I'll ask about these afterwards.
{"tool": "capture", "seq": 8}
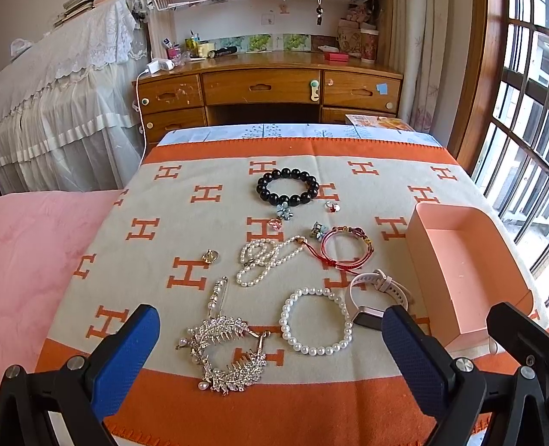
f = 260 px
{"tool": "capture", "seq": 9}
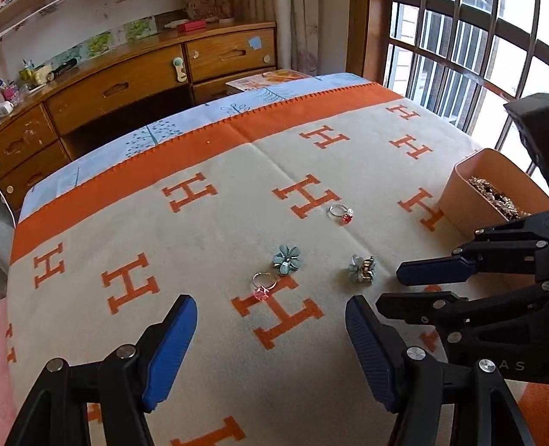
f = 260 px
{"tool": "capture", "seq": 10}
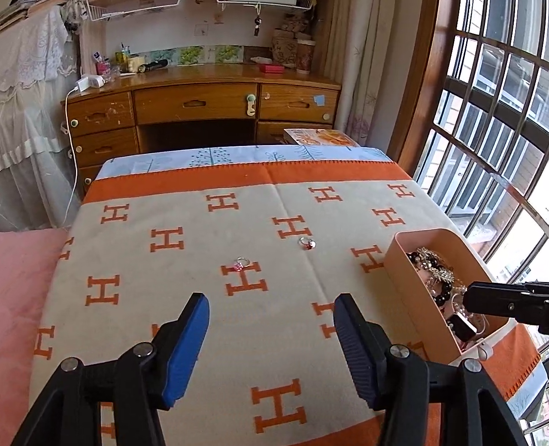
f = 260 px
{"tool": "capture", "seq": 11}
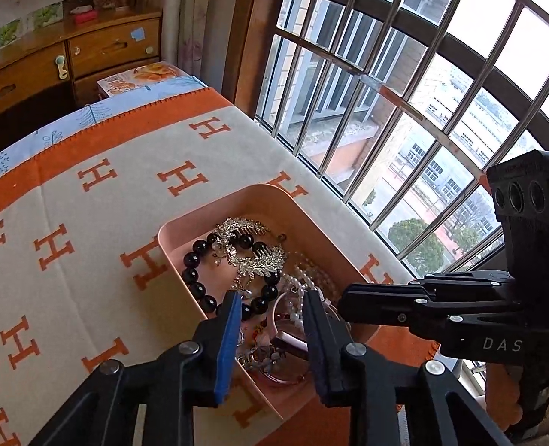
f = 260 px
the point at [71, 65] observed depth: 552 millimeters.
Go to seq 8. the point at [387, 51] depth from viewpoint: 983 millimeters.
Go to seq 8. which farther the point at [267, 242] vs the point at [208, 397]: The point at [267, 242].
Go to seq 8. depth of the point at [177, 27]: 1183 millimeters.
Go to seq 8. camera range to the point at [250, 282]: 276 millimeters.
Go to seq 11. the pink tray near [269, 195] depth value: 264 millimeters.
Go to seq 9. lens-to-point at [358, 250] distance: 201 millimeters.
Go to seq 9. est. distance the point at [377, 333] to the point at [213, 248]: 151 millimeters.
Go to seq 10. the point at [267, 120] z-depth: 1024 millimeters.
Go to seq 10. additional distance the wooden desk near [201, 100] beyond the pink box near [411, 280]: 646 millimeters.
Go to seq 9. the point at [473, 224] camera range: 192 millimeters.
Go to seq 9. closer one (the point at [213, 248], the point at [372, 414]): The point at [372, 414].
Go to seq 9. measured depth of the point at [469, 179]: 235 millimeters.
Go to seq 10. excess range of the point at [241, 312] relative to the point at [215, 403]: 76 millimeters.
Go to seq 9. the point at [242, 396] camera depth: 134 millimeters.
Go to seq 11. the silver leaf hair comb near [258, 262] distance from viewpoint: 231 millimeters.
